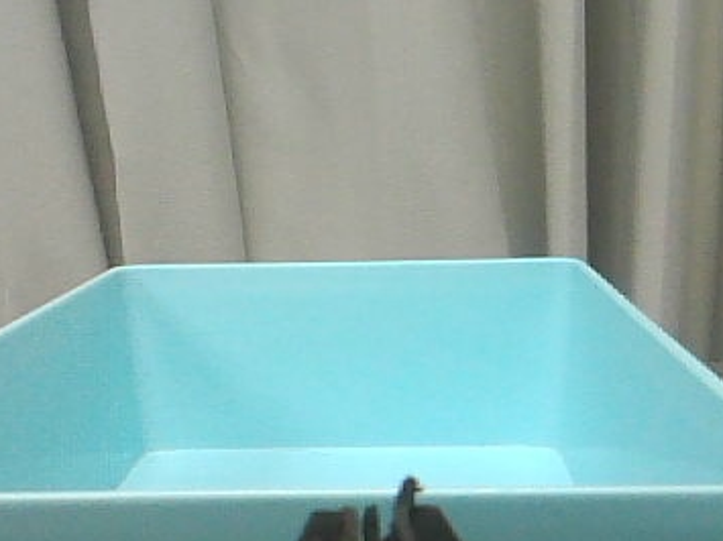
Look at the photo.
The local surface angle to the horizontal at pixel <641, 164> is 89 degrees.
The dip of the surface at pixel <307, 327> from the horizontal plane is 89 degrees.
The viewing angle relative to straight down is 81 degrees.
